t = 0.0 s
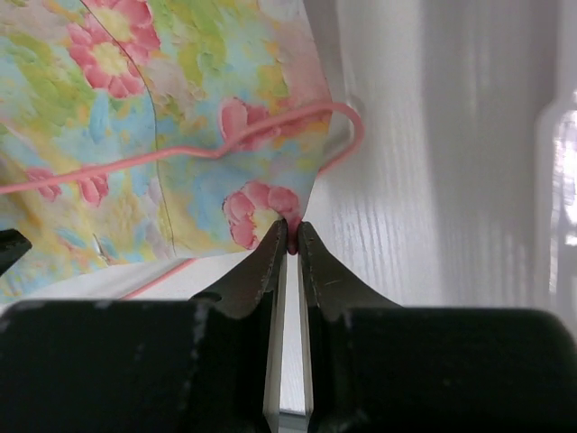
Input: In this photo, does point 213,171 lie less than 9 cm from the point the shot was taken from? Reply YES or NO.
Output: NO.
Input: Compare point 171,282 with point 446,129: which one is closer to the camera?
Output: point 446,129
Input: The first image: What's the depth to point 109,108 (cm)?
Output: 21.1
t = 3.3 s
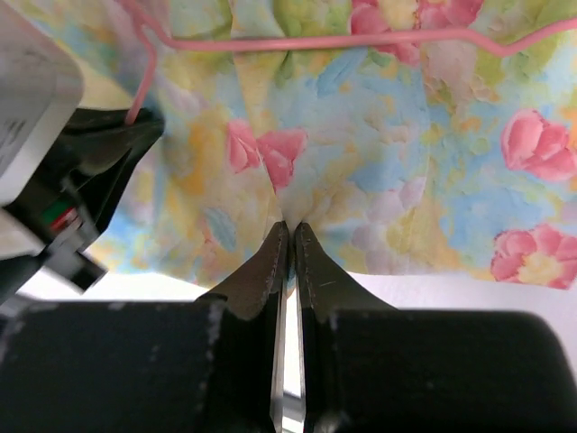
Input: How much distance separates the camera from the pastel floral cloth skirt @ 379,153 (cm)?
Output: 18.7
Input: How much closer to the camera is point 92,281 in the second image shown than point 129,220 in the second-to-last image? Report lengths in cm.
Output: 7.0
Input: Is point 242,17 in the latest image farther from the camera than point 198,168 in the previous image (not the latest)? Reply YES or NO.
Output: NO.
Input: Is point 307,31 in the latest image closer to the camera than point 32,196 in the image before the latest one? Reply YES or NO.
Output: YES.
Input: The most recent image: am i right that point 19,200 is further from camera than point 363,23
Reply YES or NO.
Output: NO.
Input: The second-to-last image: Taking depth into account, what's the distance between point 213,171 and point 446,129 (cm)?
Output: 12.4
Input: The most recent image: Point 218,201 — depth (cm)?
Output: 21.0
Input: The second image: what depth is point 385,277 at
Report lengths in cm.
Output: 20.8
